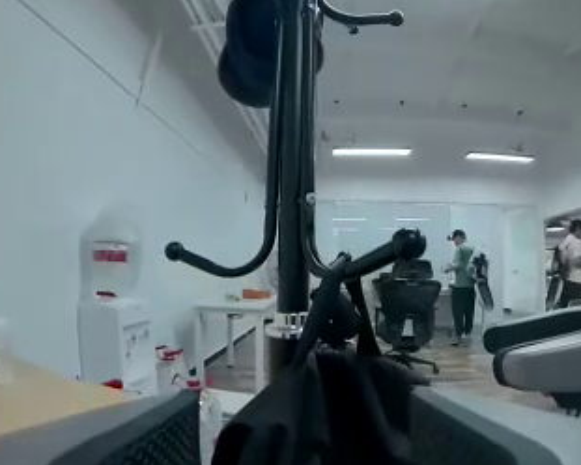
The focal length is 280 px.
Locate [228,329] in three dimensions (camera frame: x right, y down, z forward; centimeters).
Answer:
(-62.9, 97.2, 269.8)

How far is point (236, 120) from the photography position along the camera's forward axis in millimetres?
3576

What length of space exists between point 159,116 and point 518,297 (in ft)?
20.01

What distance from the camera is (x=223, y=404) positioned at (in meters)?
1.36

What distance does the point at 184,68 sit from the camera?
87.33 inches

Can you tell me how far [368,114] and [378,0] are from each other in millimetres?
2091

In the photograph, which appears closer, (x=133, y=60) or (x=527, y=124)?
(x=133, y=60)

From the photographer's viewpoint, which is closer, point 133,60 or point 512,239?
point 133,60

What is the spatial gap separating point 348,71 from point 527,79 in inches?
97.54

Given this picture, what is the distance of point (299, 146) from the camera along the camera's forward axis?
26.8 cm

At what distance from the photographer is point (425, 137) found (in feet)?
15.21

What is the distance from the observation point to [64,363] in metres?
1.10

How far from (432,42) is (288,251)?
12.166 feet

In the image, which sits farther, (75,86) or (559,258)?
(559,258)

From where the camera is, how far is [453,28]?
97.28 inches

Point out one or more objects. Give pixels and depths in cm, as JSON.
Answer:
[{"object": "hook", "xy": [391, 247], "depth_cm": 16.3}]

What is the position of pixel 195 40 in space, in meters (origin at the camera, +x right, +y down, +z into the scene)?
(-0.890, -1.794, 2.318)

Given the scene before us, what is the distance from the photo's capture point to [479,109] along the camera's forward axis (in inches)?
148.10
